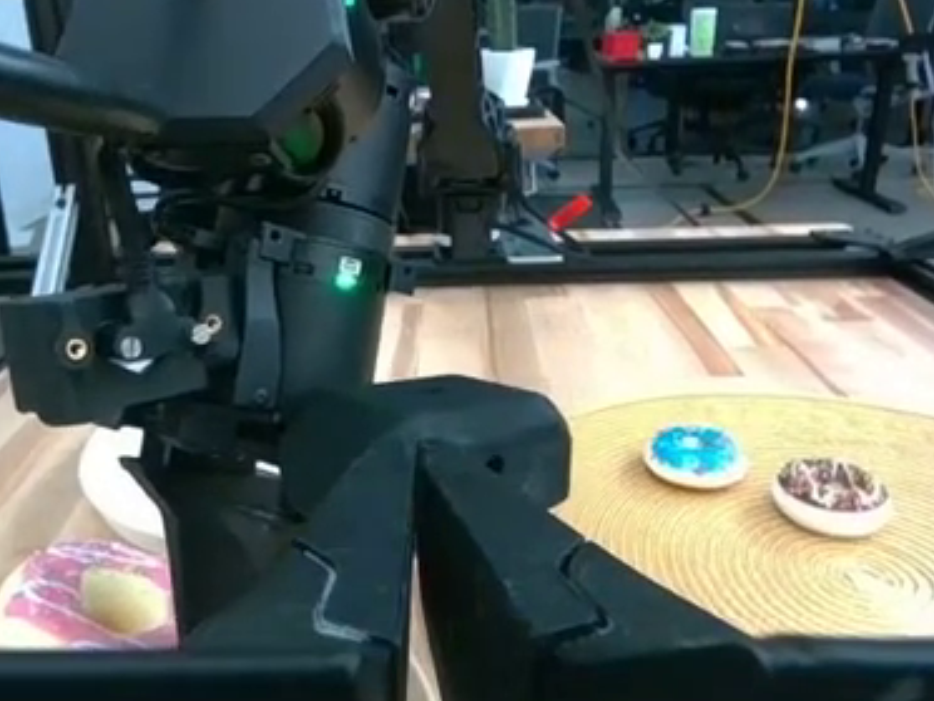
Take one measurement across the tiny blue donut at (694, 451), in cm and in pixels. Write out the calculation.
True size ≈ 4.4 cm
Opposite edges: (651, 451), (739, 451)
Apparent size = 739 - 651 = 88 px
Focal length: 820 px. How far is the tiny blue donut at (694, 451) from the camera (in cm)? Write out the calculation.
Distance from the camera = focal length * true size / apparent size = 820 * 4.4 / 88 = 41.0 cm
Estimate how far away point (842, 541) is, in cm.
36.9
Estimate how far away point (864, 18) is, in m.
3.897
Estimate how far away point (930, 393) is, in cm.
50.5
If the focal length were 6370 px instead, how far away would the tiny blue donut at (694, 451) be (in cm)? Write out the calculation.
Distance from the camera = focal length * true size / apparent size = 6370 * 4.4 / 88 = 318.5 cm
